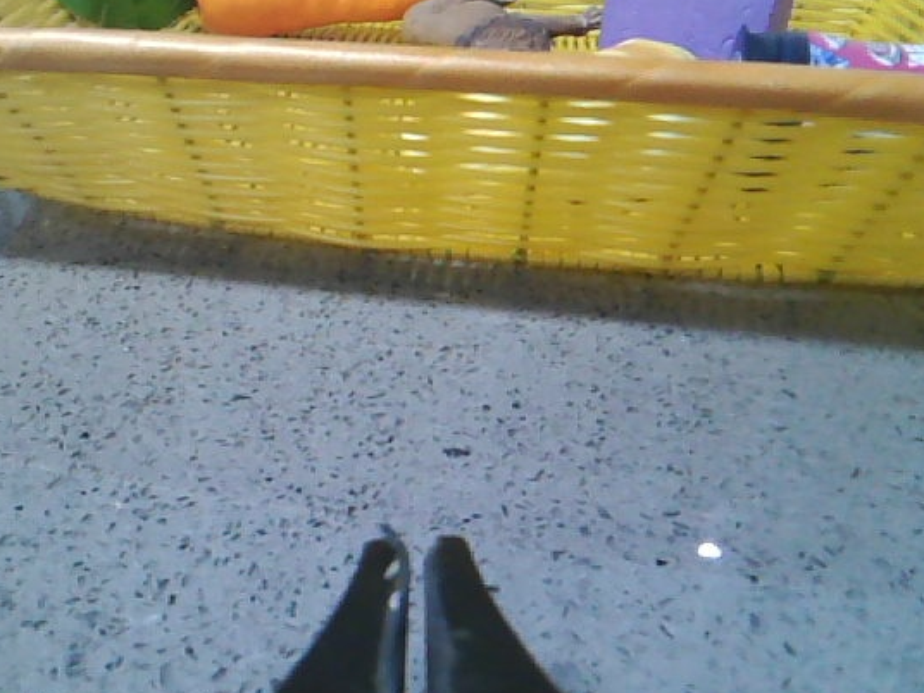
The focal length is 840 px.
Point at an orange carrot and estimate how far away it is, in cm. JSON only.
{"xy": [238, 2], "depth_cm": 37.4}
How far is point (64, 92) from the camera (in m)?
0.209
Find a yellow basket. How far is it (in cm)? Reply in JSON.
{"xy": [571, 157], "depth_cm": 20.3}
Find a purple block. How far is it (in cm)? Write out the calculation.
Pixel: (693, 11)
Edge pixels: (605, 15), (788, 15)
Size in pixels = 788 - 605 = 183 px
Real size ~ 6.9 cm
Distance = focal length * real size / size in pixels = 840 * 6.9 / 183 = 31.7 cm
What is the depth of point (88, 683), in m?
0.148
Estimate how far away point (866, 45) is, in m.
0.252
